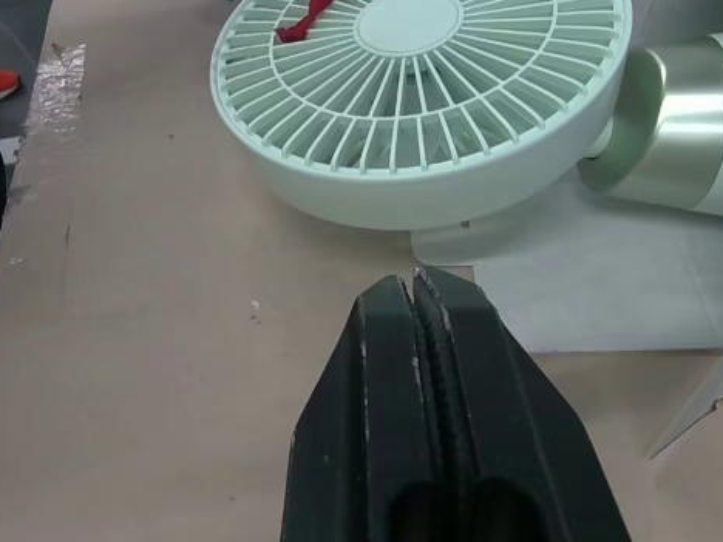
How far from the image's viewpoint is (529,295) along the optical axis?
0.22 m

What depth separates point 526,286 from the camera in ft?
0.74

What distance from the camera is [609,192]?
8.63 inches

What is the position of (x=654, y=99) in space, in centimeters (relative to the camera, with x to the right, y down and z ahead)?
(9.6, -5.6, 19.5)

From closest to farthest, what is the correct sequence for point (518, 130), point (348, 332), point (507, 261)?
point (348, 332)
point (518, 130)
point (507, 261)

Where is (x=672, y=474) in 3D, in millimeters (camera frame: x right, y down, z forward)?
(94, 62, 186)

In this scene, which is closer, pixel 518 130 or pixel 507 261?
pixel 518 130

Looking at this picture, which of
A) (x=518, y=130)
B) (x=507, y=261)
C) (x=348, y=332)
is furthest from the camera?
(x=507, y=261)

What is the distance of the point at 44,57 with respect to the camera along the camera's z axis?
1.056 ft

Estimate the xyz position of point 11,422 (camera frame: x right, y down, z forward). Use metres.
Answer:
(-0.116, 0.050, 0.204)

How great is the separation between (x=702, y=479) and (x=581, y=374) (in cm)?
4.5

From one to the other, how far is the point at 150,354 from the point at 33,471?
5.0 cm

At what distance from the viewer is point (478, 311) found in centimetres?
7.6

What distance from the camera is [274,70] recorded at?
205mm

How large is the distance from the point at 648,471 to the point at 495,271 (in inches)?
3.27

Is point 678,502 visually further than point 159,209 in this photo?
No

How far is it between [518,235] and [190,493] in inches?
5.85

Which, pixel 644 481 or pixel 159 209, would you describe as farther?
pixel 159 209

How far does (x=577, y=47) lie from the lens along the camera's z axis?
0.18 m

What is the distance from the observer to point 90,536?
0.18 meters

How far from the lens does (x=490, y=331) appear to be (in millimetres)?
73

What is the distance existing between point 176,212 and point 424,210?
0.12 meters
